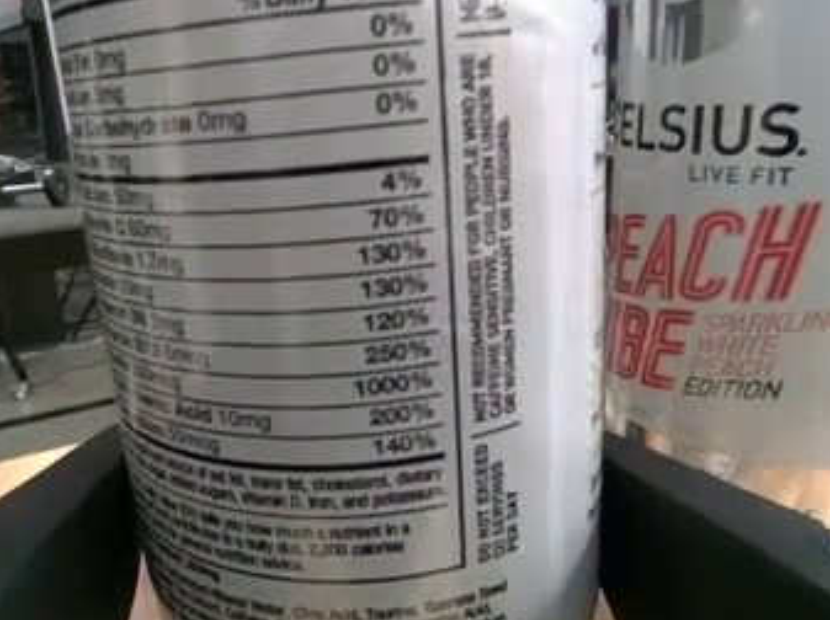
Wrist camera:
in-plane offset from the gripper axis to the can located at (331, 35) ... 1 centimetre to the left; 5 centimetres up
